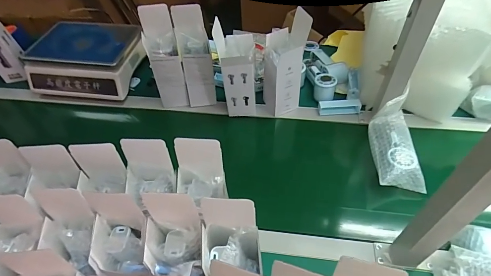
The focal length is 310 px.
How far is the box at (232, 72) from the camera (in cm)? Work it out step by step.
Endpoints: (217, 16), (237, 116)
Actual size ≈ 24.4 cm
Size in the image = √((237 - 217)² + (116 - 16)²) = 102 px
Distance = focal length · actual size / size in the image = 310 · 24.4 / 102 = 74.2 cm
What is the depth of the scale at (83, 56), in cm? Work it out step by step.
Endpoints: (22, 54), (138, 64)
Actual size ≈ 33.4 cm
Size in the image = √((138 - 22)² + (64 - 54)²) = 116 px
Distance = focal length · actual size / size in the image = 310 · 33.4 / 116 = 89.3 cm
